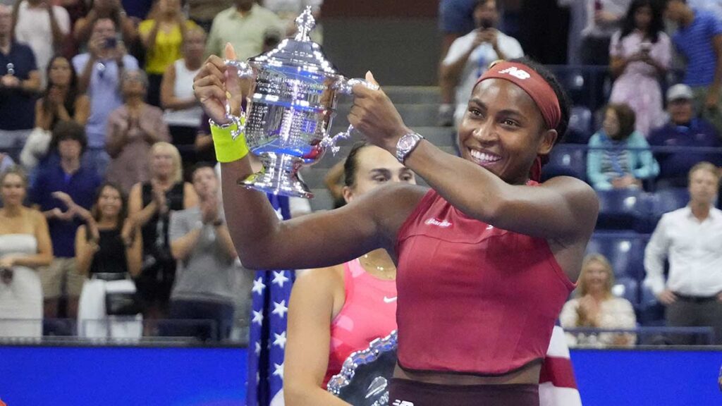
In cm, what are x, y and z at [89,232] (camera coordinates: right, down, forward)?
(-139, 15, 1306)

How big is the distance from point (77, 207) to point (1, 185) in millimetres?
563

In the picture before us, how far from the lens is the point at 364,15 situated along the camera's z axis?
23.1 meters

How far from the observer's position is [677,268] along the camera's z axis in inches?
509

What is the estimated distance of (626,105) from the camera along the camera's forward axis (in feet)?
50.8

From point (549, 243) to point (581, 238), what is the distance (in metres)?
0.10

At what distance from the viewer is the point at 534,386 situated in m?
4.69

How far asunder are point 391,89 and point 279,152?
15115 mm

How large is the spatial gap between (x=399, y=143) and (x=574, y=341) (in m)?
7.01

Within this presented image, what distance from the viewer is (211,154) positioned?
49.8 ft

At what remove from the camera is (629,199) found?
15.1 m

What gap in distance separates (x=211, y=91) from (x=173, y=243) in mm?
8021

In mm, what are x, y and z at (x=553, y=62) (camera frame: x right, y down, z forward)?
(1455, -1062, 19312)

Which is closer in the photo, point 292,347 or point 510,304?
point 510,304

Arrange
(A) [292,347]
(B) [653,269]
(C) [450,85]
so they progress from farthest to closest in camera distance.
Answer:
(C) [450,85] > (B) [653,269] > (A) [292,347]

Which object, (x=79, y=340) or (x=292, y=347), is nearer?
(x=292, y=347)

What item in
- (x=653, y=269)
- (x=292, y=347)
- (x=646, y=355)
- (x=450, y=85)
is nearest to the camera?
(x=292, y=347)

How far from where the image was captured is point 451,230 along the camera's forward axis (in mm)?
4730

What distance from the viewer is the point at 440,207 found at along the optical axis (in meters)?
4.87

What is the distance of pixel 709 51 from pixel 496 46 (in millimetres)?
2156

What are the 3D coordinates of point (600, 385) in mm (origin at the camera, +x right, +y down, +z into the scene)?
(1009, 771, 10781)

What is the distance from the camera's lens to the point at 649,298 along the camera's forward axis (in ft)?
44.0

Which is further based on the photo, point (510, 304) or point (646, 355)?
point (646, 355)
